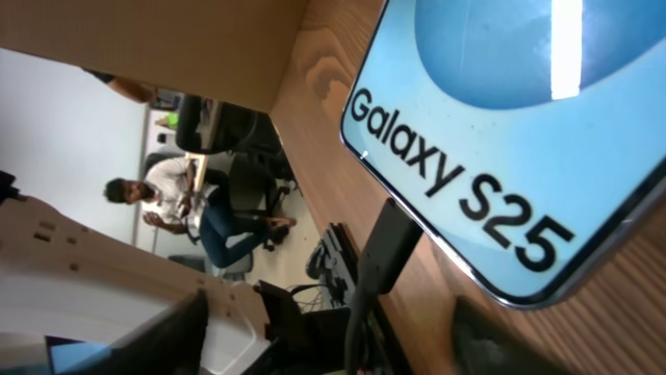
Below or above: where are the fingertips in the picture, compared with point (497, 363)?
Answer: above
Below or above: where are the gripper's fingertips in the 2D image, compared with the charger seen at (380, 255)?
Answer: below
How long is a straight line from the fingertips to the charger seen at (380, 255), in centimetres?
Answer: 2.3 cm
